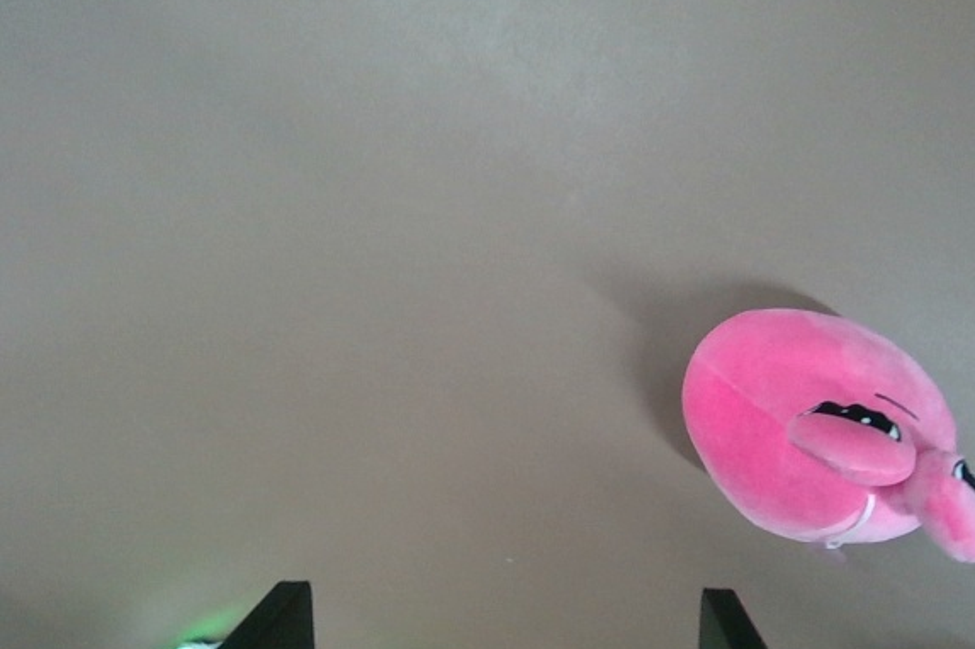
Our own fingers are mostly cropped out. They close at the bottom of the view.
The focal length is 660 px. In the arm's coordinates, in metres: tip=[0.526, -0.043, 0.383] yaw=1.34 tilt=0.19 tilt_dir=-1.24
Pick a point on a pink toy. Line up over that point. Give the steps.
Pink toy: at (821, 427)
Going straight down, the gripper lands at: (610, 367)
Gap right in the image ~ 0.122 m
Gap up in the image ~ -0.001 m
Image right, in the arm's axes = (cos(yaw), sin(yaw)) = (cos(1.34), sin(1.34)) = (0.229, 0.973)
Image up, in the arm's axes = (-sin(yaw), cos(yaw)) = (-0.973, 0.229)
Move = gap right * image right + gap up * image up = 0.122 * (0.229, 0.973) + (-0.001) * (-0.973, 0.229) = (0.029, 0.118) m
Goal = tip + move = (0.526, -0.043) + (0.029, 0.118) = (0.555, 0.075) m
Distance to move = sqrt(0.029**2 + 0.118**2) = 0.122 m
Lined up to begin with (within 0.02 m)? 0.122 >= 0.02, so no
